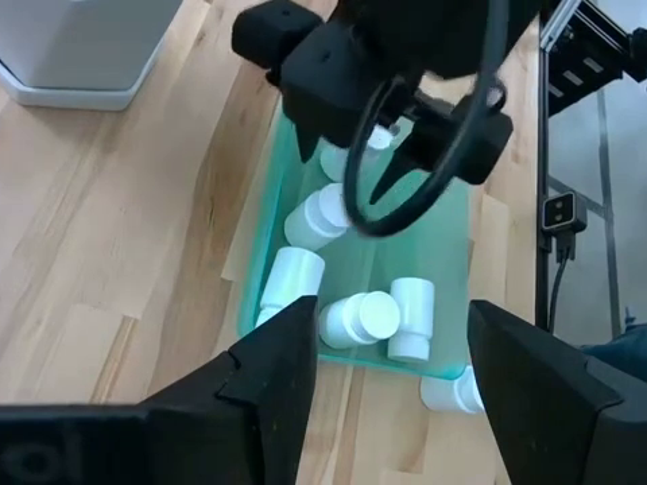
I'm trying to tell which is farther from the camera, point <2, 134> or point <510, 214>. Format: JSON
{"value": "point <510, 214>"}
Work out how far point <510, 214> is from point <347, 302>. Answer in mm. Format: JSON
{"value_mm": 295}
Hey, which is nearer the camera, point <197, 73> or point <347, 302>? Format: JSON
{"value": "point <347, 302>"}
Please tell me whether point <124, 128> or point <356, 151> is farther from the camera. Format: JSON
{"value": "point <124, 128>"}
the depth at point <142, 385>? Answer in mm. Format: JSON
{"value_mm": 310}
